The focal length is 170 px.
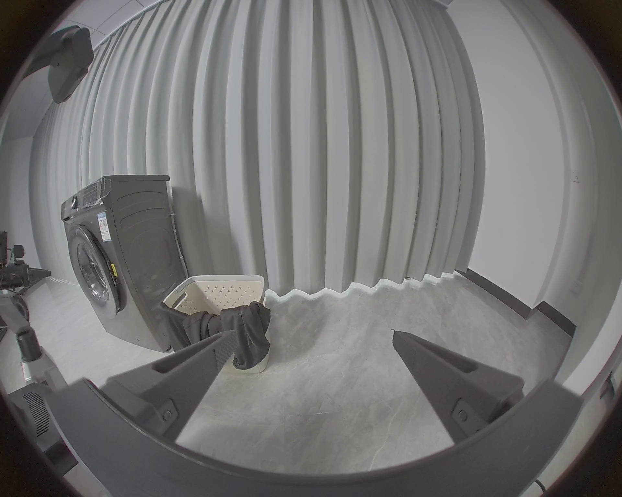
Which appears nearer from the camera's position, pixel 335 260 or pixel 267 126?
pixel 267 126

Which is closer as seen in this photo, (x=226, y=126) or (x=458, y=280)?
(x=226, y=126)

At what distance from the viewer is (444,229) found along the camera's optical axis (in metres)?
1.085

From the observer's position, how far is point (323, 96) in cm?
77.3

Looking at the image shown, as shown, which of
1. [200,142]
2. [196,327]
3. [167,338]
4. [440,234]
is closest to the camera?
[196,327]

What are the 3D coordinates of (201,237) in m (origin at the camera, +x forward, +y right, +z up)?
(1.004, -0.728, 0.069)

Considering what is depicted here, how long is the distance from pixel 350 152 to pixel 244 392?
1.237m

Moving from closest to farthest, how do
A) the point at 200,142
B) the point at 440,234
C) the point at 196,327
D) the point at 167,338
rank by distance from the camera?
the point at 196,327 < the point at 167,338 < the point at 200,142 < the point at 440,234

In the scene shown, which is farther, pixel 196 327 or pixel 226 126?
pixel 226 126

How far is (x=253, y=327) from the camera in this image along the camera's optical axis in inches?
17.98

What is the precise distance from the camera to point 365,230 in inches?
42.06

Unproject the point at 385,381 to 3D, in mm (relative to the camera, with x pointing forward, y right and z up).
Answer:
(534, 297, -536)

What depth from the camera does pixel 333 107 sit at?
795 millimetres

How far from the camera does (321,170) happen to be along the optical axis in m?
0.911

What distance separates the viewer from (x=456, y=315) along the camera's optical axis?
0.815m

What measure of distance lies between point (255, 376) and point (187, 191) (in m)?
1.073

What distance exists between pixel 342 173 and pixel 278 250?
0.583m

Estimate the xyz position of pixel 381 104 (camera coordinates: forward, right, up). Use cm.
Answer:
(76.7, 41.4, 85.7)

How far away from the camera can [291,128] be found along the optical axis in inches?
33.25

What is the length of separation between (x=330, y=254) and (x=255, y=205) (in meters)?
0.558

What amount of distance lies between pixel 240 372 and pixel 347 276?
0.833m

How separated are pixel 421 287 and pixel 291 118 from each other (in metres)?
1.482

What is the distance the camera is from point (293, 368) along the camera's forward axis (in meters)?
0.622
